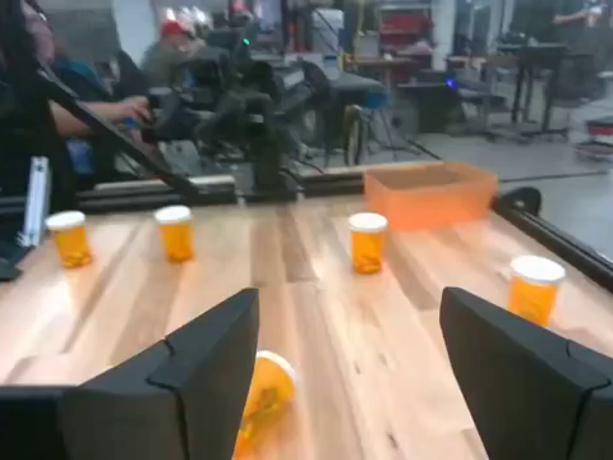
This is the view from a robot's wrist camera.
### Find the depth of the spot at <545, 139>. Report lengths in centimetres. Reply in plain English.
Roughly 463 centimeters.

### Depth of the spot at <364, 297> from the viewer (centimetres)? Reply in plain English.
Its depth is about 47 centimeters.

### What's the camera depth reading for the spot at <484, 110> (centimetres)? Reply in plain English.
Roughly 475 centimeters from the viewpoint.

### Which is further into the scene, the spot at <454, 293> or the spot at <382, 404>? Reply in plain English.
The spot at <382, 404> is farther.

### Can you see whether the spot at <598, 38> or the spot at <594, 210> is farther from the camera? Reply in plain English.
The spot at <598, 38> is farther.

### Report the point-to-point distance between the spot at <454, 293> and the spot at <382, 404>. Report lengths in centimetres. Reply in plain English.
The distance is about 27 centimeters.

